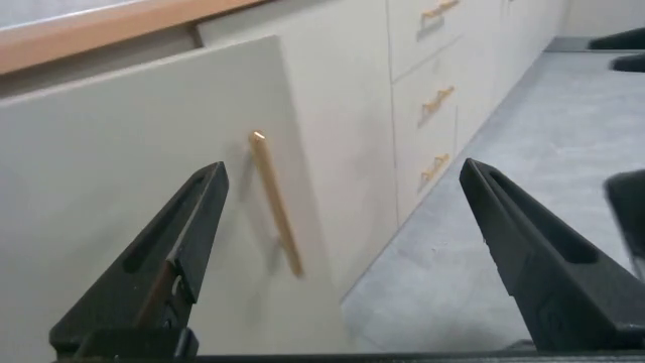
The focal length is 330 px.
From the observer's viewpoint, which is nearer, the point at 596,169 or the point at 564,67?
the point at 596,169

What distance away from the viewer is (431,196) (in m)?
1.236

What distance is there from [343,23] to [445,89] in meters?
0.608

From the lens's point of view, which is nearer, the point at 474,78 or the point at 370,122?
the point at 370,122

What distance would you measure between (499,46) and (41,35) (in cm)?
163.6

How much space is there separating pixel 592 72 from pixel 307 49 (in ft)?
7.467

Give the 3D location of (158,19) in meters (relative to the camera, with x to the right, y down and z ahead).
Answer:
(-0.165, -0.169, 0.335)

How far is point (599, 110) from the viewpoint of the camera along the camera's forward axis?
163.2 cm

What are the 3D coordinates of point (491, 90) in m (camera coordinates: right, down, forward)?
(0.784, -0.438, 1.511)

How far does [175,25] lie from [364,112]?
430 millimetres

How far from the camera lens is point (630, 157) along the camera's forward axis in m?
1.327

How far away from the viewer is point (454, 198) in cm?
121.8

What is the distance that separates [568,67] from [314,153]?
2266 mm

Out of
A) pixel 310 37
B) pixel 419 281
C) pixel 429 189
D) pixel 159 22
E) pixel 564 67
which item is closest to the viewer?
pixel 159 22

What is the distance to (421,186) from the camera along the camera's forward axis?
1.109 m

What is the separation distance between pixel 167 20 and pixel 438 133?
37.39 inches

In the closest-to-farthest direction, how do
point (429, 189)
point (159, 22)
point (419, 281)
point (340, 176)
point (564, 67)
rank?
point (159, 22), point (340, 176), point (419, 281), point (429, 189), point (564, 67)

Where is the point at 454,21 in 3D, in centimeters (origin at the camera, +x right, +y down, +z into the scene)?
(40.1, -49.3, 98.8)

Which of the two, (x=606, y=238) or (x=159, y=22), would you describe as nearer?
(x=159, y=22)

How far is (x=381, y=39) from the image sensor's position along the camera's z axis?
68.8 cm

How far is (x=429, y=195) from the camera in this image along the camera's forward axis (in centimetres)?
124.3

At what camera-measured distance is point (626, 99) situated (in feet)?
5.581

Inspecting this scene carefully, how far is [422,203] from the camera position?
1213 mm
